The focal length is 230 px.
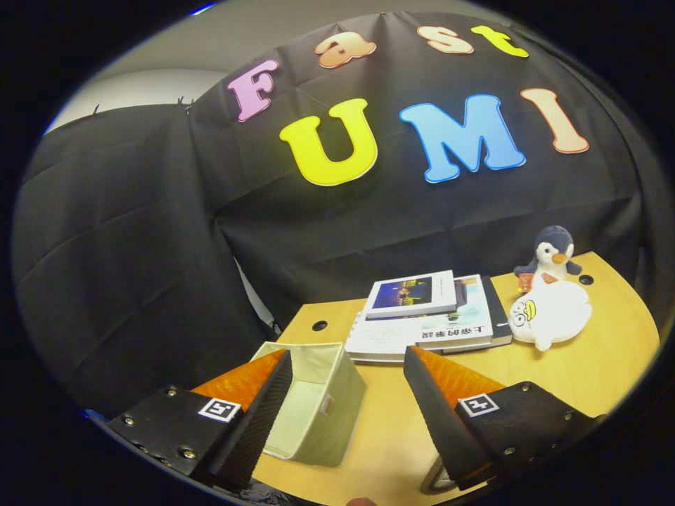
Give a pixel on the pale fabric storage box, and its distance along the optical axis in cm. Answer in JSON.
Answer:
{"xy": [320, 407], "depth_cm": 24.5}

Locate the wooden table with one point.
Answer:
[602, 365]

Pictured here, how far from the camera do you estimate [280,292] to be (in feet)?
3.401

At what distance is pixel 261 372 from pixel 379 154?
0.734 meters

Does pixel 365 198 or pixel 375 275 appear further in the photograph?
pixel 375 275

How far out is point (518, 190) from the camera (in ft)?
1.756

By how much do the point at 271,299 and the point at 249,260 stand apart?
247 mm

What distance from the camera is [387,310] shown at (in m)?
0.516

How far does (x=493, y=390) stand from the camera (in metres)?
0.070

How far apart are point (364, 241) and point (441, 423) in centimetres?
75.5

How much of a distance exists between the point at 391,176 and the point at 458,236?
31.1cm

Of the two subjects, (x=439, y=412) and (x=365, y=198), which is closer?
(x=439, y=412)

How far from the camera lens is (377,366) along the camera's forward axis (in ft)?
1.491

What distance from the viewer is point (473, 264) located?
693 millimetres

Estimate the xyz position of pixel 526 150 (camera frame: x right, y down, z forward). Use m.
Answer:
(0.578, -0.381, 0.462)

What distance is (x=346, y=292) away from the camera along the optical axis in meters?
0.914

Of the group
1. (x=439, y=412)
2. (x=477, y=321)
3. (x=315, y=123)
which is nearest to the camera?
(x=439, y=412)

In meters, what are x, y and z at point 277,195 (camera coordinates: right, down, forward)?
(-0.233, -0.258, 0.847)

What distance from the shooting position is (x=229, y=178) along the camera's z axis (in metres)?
0.893
